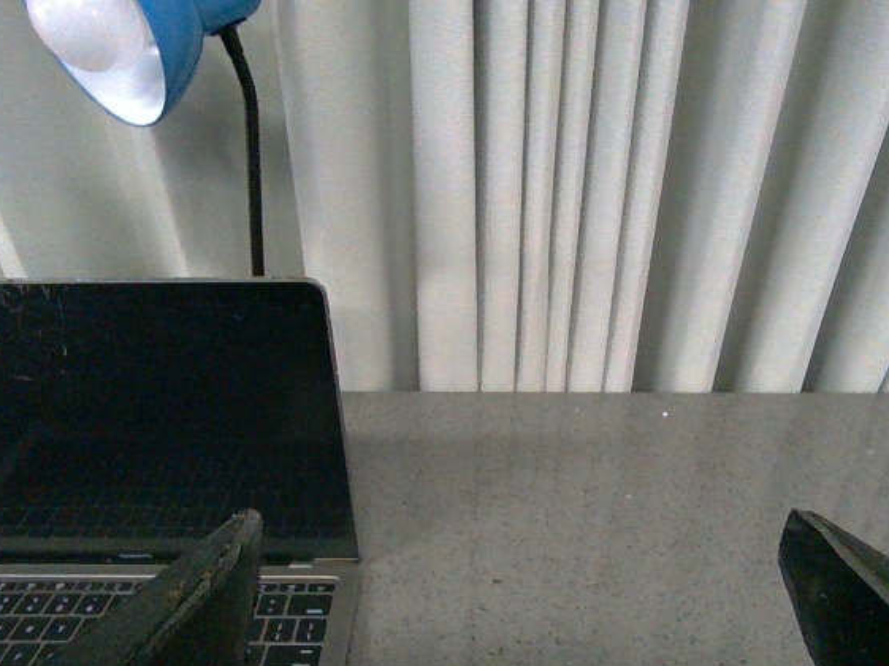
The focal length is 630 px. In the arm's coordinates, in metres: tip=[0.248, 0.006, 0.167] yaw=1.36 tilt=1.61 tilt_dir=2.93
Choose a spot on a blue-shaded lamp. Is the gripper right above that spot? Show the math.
Blue-shaded lamp: at (119, 48)
Where the gripper would land: below the image
Error right in the image ≈ -0.198 m
Error up in the image ≈ 0.321 m
Image right, in the arm's axes = (cos(yaw), sin(yaw)) = (cos(1.36), sin(1.36)) = (0.209, 0.978)
Image up, in the arm's axes = (-sin(yaw), cos(yaw)) = (-0.978, 0.209)
Move = error right * image right + error up * image up = -0.198 * (0.209, 0.978) + 0.321 * (-0.978, 0.209) = (-0.355, -0.127) m
New position = tip + move = (0.248, 0.006) + (-0.355, -0.127) = (-0.107, -0.121) m
Distance to move = sqrt((-0.355)^2 + (-0.127)^2) = 0.377 m
Lined up (within 0.02 m)? 0.377 >= 0.02, so no
